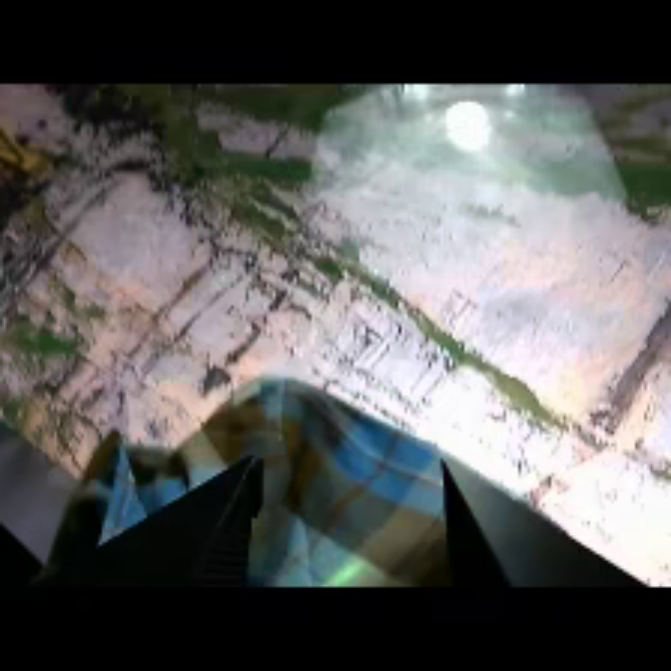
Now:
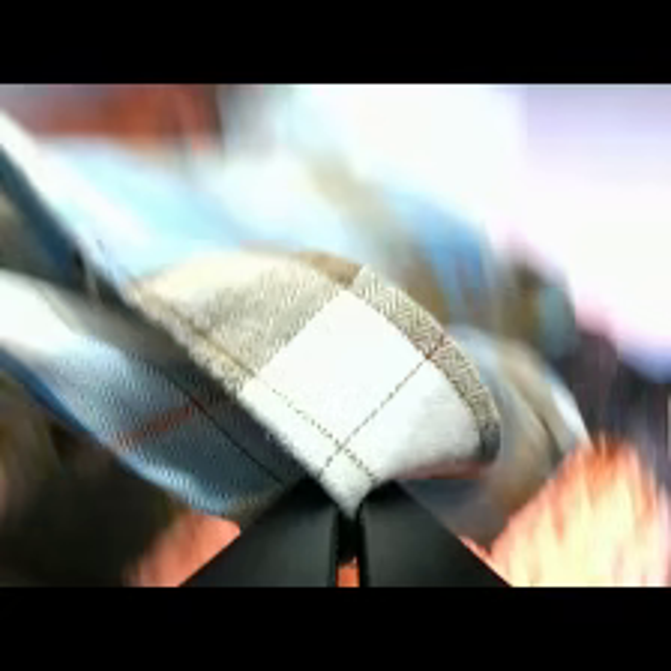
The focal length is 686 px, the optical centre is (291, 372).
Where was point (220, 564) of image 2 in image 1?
on the gripper
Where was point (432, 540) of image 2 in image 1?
on the gripper
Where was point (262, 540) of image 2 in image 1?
on the gripper
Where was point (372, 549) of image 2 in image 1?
on the gripper
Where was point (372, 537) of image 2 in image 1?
on the gripper
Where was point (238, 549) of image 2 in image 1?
on the gripper
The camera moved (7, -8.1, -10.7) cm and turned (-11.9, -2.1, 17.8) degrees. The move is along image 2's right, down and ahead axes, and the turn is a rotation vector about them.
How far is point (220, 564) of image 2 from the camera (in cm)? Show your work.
Same point in image 1: it moves with the camera, so can't triangulate
Depth by eye ≈ 10.9 cm
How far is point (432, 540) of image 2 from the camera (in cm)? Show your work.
Same point in image 1: it moves with the camera, so can't triangulate
Depth by eye ≈ 11.8 cm
